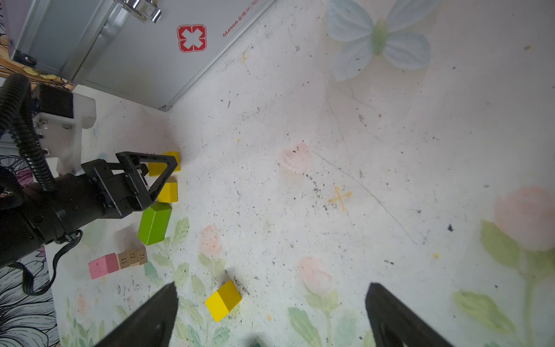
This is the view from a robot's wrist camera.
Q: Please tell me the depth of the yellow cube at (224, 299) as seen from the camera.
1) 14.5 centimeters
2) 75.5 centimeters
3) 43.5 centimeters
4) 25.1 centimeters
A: 4
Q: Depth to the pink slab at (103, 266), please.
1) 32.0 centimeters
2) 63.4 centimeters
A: 1
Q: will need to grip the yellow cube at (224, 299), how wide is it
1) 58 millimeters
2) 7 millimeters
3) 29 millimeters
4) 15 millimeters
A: 3
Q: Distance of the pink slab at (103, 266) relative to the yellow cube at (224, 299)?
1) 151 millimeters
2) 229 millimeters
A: 2
